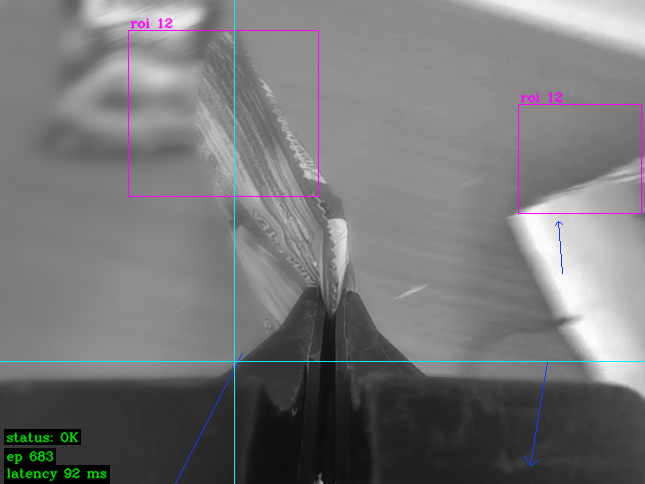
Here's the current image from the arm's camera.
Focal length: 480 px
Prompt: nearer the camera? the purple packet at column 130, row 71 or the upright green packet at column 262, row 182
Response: The upright green packet.

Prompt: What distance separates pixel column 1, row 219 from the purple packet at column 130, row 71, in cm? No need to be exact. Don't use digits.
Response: Sixteen centimetres.

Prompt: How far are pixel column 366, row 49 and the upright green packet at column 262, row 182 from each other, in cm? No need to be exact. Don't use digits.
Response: Thirty-eight centimetres.

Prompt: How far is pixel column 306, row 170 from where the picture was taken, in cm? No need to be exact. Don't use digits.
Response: Fourteen centimetres.

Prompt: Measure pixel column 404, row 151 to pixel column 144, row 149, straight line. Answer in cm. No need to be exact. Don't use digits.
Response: Twenty-three centimetres.

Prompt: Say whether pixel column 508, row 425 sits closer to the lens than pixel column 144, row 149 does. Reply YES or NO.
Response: YES.

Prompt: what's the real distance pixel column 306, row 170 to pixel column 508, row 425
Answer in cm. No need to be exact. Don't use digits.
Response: Eleven centimetres.

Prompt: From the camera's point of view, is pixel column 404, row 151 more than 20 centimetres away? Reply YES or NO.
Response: YES.

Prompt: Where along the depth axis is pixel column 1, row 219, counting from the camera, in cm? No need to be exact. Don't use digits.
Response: Thirty-nine centimetres.

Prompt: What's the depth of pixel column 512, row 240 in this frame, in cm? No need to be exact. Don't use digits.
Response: Forty-four centimetres.

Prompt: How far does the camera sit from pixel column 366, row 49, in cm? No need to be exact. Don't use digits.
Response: Forty-eight centimetres.

